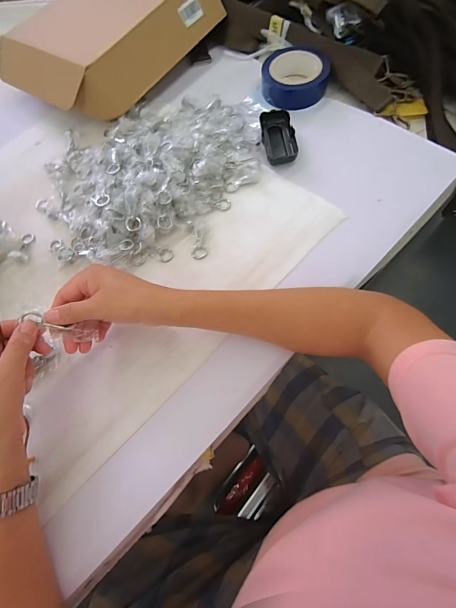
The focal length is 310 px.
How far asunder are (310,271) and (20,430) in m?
0.39

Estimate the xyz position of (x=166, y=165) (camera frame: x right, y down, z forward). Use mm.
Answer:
(-94, -211, 475)

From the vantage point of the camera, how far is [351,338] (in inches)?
13.52

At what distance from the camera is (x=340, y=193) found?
0.49 m

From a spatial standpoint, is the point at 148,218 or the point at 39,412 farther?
the point at 148,218

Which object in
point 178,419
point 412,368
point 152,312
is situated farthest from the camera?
point 178,419

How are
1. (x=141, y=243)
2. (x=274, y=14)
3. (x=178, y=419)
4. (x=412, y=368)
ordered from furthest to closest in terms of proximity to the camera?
(x=274, y=14) → (x=141, y=243) → (x=178, y=419) → (x=412, y=368)

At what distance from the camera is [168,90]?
62.2 cm

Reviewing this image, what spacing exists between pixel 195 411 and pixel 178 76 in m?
0.66

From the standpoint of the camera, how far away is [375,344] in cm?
33.5

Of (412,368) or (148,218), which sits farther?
(148,218)

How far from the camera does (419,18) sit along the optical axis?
509 mm

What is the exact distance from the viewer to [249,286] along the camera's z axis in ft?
1.44

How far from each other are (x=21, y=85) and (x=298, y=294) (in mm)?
701

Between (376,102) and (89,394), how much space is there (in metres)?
0.65

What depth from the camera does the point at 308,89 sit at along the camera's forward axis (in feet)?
1.83

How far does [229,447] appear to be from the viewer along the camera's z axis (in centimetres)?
88.0

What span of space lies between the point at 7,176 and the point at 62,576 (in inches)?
24.13

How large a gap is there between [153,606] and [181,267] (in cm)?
50.4

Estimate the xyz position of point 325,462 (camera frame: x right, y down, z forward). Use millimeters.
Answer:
(151, 246, 486)

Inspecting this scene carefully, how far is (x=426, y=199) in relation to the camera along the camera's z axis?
457 millimetres

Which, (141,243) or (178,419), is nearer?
(178,419)

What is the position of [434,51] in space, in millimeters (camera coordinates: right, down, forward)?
(333, -406, 503)
